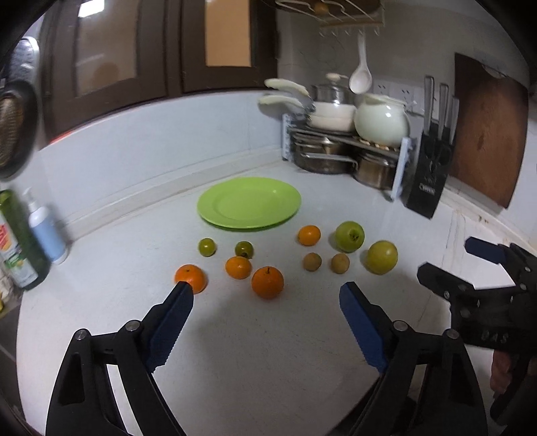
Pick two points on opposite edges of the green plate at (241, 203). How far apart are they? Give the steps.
Actual span: about 21.9 cm
Edges: (197, 204), (301, 201)
Apparent span = sqrt((301 - 197)^2 + (204 - 201)^2) = 104 px
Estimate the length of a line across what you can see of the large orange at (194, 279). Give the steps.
Actual span: about 4.4 cm
Edges: (177, 269), (206, 286)
Apparent span = sqrt((206 - 177)^2 + (286 - 269)^2) = 34 px
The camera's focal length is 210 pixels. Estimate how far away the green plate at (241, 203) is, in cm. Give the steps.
Depth = focal length * actual span / apparent span = 210 * 21.9 / 104 = 44.2 cm
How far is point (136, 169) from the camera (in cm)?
42.0
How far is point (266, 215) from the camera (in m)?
0.400
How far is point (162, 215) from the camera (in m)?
0.425
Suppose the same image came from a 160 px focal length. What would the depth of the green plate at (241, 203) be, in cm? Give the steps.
Depth = focal length * actual span / apparent span = 160 * 21.9 / 104 = 33.7 cm
